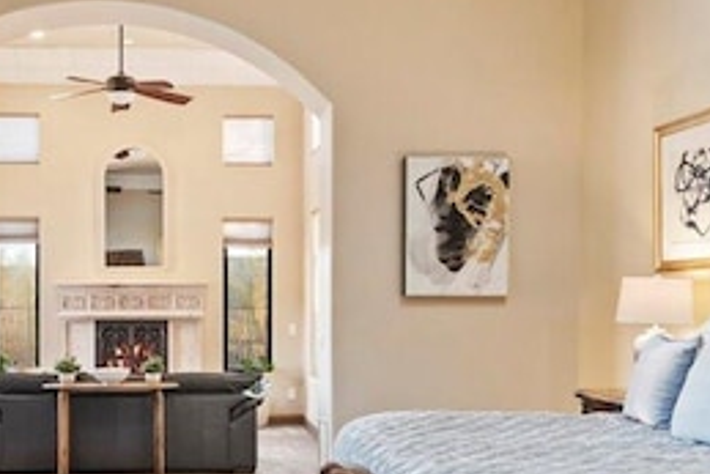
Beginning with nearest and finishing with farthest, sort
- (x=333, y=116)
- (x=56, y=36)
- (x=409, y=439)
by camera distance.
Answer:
(x=409, y=439) → (x=333, y=116) → (x=56, y=36)

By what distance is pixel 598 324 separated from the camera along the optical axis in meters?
5.98

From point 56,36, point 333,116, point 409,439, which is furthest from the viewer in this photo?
point 56,36

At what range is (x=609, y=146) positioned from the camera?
592 cm

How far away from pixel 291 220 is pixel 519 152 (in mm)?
3958

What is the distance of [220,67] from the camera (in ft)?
31.0

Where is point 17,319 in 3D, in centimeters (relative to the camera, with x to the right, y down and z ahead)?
(-365, 88, 912)

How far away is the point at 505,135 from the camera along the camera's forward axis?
20.3 ft

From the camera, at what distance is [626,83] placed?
18.9 feet

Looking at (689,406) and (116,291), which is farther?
(116,291)

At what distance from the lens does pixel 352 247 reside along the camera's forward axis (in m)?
5.90

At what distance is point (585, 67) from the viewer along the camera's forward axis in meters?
6.27

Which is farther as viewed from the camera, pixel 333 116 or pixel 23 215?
pixel 23 215

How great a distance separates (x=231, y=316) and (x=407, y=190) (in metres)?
4.11

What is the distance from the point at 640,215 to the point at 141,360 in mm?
4055

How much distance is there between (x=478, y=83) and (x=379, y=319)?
5.53ft

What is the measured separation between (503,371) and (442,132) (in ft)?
5.32

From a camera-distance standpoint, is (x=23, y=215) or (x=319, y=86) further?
(x=23, y=215)

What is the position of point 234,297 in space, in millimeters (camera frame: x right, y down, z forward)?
(-1336, 660, 9577)

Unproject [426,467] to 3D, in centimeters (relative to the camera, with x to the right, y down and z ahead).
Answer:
(20, 69, 268)

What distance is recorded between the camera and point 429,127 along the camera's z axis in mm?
6072

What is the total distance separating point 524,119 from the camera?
244 inches

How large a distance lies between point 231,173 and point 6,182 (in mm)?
2432
